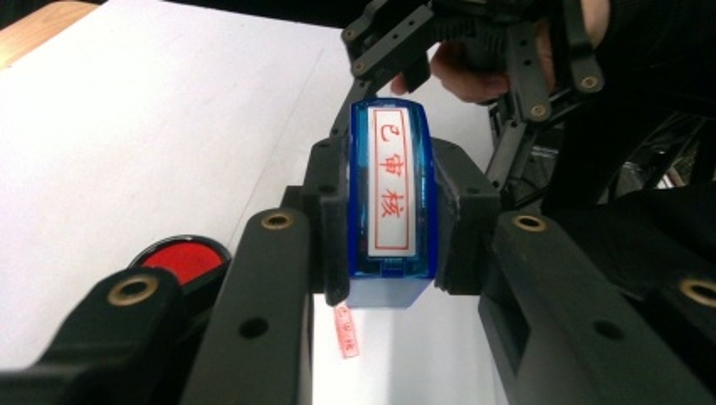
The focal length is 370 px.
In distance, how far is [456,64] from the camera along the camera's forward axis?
8.24 inches

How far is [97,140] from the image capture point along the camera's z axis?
0.32m

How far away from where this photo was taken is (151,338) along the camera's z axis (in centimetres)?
5.3

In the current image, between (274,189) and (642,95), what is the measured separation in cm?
31.7

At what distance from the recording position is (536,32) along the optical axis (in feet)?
0.54

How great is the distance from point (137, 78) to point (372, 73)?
315 millimetres

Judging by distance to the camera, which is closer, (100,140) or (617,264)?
(617,264)

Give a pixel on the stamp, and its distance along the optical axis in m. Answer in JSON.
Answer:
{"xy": [389, 203], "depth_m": 0.096}

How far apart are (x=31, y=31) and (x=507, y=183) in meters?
0.63

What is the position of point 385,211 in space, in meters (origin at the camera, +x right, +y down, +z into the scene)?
(0.007, 0.002, 0.096)

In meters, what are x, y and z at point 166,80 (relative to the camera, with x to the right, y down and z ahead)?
(-0.201, -0.128, 0.381)

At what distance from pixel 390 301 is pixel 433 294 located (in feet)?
0.46

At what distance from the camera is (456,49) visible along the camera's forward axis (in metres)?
0.21

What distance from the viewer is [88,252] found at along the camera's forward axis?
247 mm

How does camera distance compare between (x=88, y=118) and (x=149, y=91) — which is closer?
(x=88, y=118)

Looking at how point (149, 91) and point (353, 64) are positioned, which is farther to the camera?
point (149, 91)

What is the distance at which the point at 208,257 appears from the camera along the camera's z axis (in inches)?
9.35

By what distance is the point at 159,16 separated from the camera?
0.47 m
